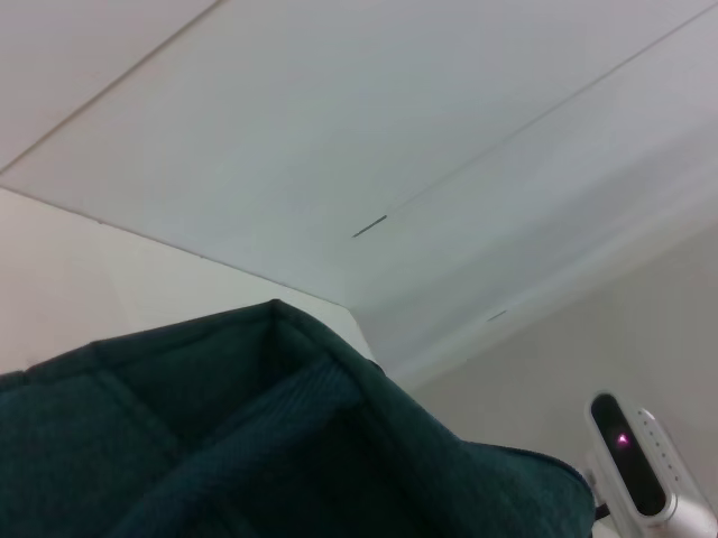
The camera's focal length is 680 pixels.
What's the z-distance of point 17,99 from the camera, in cm?
Somewhere near 37.8 cm.
What's the z-distance of point 532,297 from the camera, in cm?
Somewhere near 137.2 cm.
What's the z-distance of point 393,198 from the camera, in cm?
Somewhere near 69.5 cm.
What's the z-distance of point 211,298 from the camera, in cm?
Somewhere near 60.7 cm.
What's the z-distance of point 526,262 from the camera, in cm?
Somewhere near 112.8 cm.
What's the z-distance of point 572,224 from the camera, in cm?
Somewhere near 105.3 cm.
Is point 295,247 out past 40 cm from the camera? Answer yes or no.
Yes.
